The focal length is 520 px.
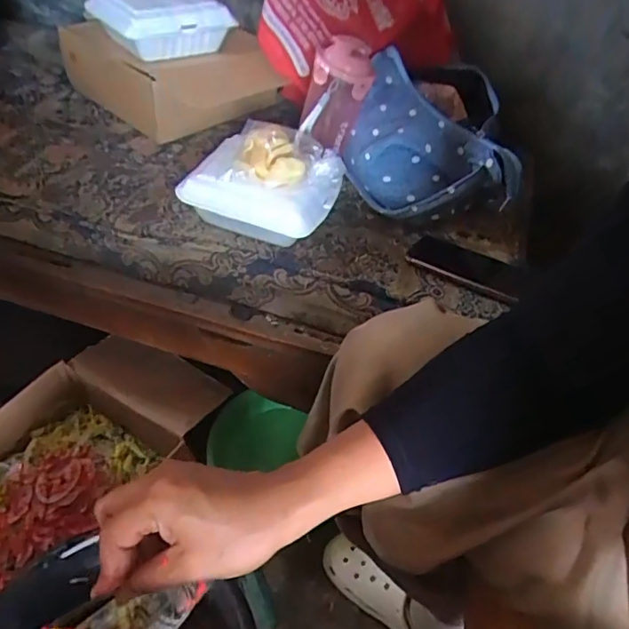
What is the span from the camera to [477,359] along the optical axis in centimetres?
39.8

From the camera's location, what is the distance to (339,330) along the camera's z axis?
0.64m

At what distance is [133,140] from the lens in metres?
0.78

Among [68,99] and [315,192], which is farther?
[68,99]

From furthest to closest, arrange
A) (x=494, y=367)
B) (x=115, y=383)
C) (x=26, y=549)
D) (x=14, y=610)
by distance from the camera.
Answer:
(x=115, y=383) > (x=26, y=549) > (x=14, y=610) > (x=494, y=367)

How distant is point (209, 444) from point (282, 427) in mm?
132

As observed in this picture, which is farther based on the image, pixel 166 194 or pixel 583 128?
pixel 583 128

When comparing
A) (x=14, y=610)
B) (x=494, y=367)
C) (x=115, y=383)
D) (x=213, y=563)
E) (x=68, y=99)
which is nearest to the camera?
(x=213, y=563)

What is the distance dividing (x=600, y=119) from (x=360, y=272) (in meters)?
0.55

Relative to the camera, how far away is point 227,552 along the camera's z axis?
0.30 metres

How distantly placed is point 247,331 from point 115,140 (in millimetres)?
392

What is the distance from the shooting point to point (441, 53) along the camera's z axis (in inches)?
32.93

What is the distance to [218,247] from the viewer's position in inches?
25.80

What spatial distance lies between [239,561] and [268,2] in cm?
83.3

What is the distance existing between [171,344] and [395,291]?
1.012 ft

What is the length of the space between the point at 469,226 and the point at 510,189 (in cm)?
10.1

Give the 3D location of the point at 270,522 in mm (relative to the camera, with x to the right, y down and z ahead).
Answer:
(-26, 125, 313)

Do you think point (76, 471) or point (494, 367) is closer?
point (494, 367)

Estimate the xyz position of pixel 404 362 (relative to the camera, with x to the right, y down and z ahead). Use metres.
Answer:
(0.074, 0.040, 0.429)

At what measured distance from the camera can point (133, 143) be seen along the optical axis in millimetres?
777

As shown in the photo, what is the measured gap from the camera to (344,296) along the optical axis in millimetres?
623

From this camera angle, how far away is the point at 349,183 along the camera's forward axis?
772mm

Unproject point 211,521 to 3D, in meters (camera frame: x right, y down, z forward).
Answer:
(-0.060, 0.120, 0.302)
